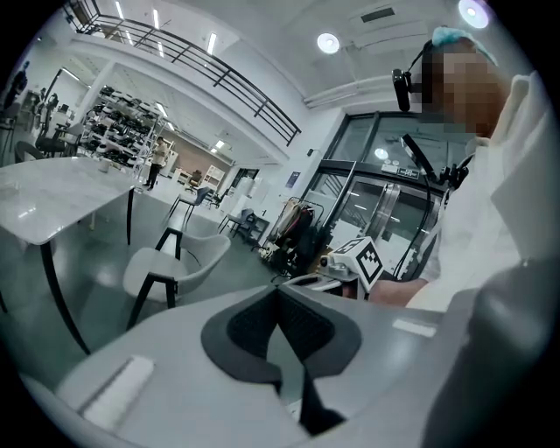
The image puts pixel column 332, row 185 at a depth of two hundred sixty-five centimetres.
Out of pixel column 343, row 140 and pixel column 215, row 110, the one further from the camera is pixel column 343, row 140.
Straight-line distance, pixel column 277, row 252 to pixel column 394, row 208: two hundred eight centimetres.
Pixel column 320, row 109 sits three hundred twenty-five centimetres from the camera.
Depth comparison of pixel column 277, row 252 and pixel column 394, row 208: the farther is pixel column 277, row 252.
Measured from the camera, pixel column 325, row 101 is two hundred ninety-two centimetres away.
